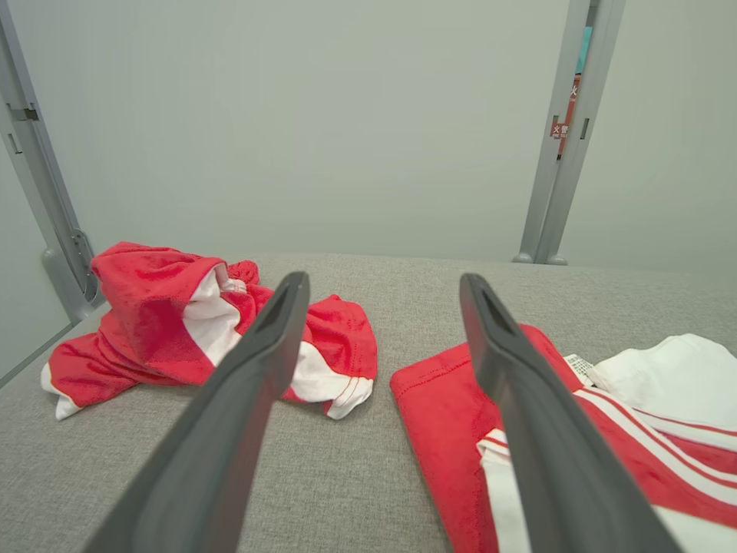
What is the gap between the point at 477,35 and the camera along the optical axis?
0.561 meters

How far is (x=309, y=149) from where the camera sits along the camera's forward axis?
67.4 cm

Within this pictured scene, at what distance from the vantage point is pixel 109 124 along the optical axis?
2.252ft

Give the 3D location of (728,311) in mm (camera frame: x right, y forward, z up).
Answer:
(347, 347, -34)

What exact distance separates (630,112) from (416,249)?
0.427 meters

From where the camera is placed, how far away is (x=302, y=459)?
0.220m

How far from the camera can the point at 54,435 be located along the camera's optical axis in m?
0.238

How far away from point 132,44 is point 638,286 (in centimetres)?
82.9

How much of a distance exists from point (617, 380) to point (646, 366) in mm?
27

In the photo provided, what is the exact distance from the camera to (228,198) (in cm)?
73.9

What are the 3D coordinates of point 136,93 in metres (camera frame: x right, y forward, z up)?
(-0.417, 0.653, 0.329)

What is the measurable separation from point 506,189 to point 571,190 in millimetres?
116

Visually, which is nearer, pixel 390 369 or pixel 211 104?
pixel 390 369

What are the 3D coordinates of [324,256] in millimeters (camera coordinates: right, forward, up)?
(-54, 454, 25)

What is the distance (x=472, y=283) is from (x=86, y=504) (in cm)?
24.1

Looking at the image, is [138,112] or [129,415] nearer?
[129,415]

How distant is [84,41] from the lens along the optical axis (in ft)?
2.016

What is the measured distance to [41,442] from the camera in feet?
0.767

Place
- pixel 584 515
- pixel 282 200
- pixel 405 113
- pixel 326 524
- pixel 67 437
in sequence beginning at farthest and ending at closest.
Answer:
pixel 282 200
pixel 405 113
pixel 67 437
pixel 326 524
pixel 584 515

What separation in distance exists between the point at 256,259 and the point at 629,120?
0.628 m

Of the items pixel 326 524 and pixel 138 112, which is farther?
pixel 138 112

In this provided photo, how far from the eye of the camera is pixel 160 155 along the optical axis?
0.707m

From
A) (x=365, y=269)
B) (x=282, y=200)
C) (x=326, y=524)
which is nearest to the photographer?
(x=326, y=524)
